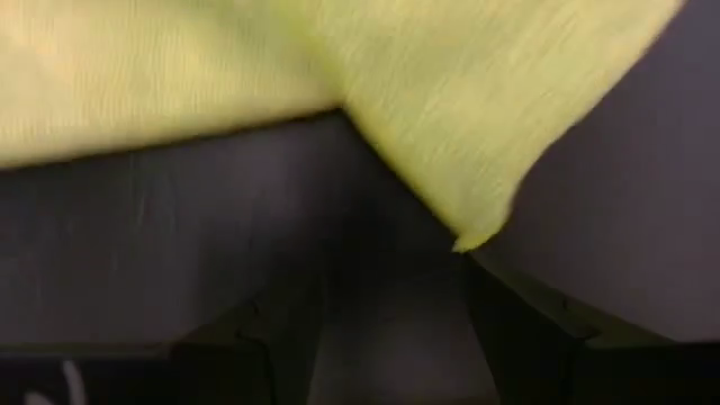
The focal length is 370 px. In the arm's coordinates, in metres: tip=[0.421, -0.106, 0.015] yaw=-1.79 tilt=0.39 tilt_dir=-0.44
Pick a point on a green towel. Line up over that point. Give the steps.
Green towel: at (464, 79)
Spot straight below the gripper: (388, 262)
Offset right in the image ≈ 0.021 m
Offset up in the image ≈ 0.058 m
Image right, in the arm's axes = (cos(yaw), sin(yaw)) = (cos(-1.79), sin(-1.79)) = (-0.217, -0.976)
Image up, in the arm's axes = (-sin(yaw), cos(yaw)) = (0.976, -0.217)
Move = offset right × image right + offset up × image up = 0.021 × (-0.217, -0.976) + 0.058 × (0.976, -0.217) = (0.052, -0.033) m
New position = tip + move = (0.421, -0.106) + (0.052, -0.033) = (0.473, -0.139) m
Distance to move = √(0.052² + (-0.033)²) = 0.062 m
Lined up to begin with (within 0.02 m)? 0.062 ≥ 0.02, so no
